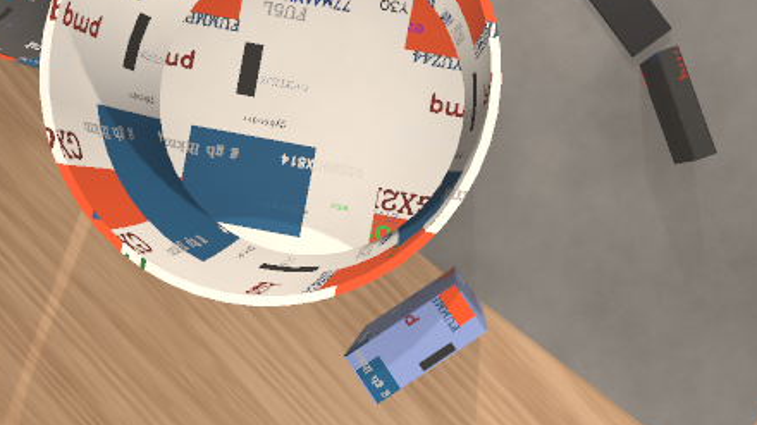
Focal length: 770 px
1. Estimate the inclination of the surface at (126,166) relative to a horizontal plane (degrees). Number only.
83
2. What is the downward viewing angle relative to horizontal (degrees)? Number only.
84
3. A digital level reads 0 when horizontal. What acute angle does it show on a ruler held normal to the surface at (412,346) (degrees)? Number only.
90
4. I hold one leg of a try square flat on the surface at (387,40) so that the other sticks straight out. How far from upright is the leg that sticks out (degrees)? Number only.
0
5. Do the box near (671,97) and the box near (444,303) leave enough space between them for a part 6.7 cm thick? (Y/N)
Y
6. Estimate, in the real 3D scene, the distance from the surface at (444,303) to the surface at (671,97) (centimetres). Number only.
13.6
